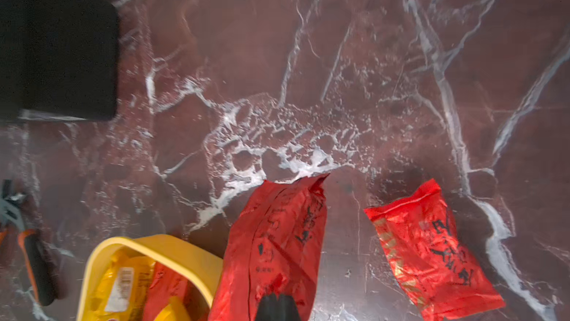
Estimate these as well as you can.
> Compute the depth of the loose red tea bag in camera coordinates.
170 millimetres
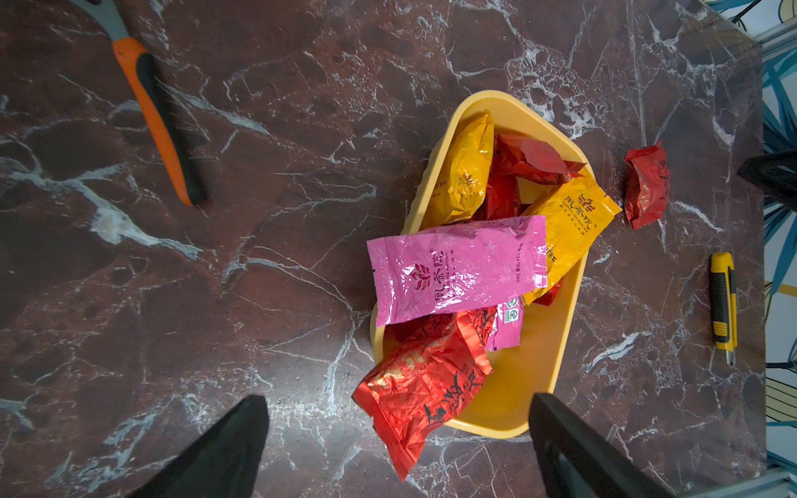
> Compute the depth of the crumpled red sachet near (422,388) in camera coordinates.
167 millimetres
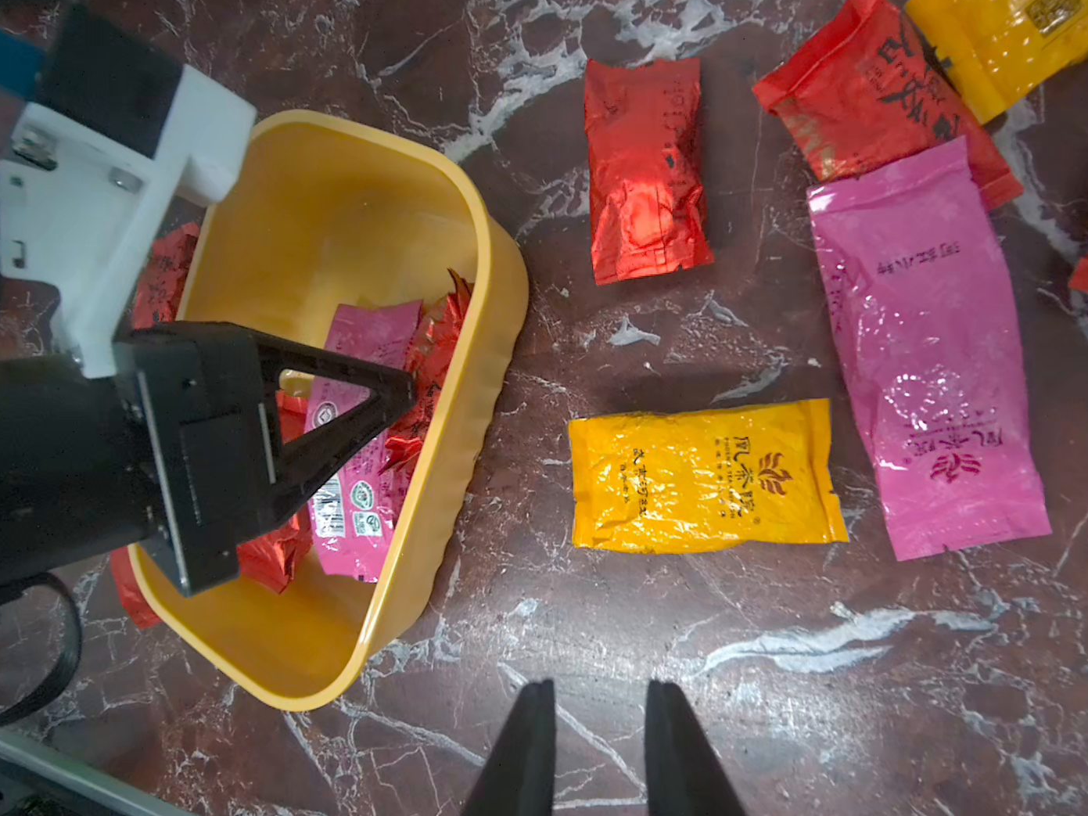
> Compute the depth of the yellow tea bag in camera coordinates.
214 millimetres
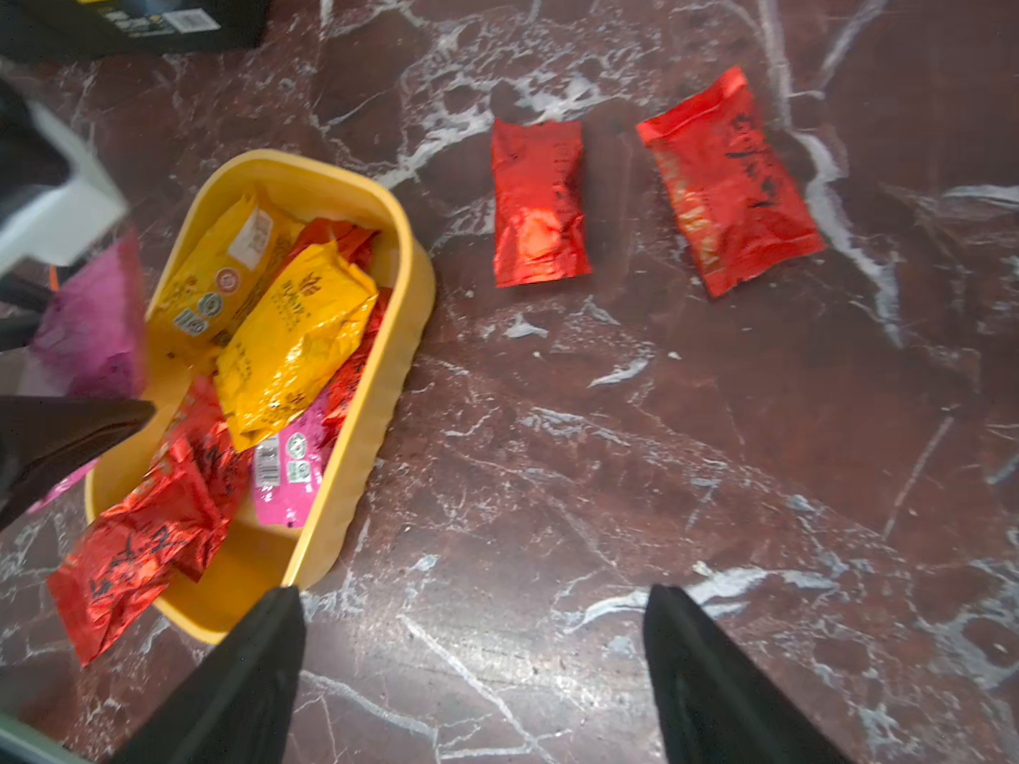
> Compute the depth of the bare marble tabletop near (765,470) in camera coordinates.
242 millimetres
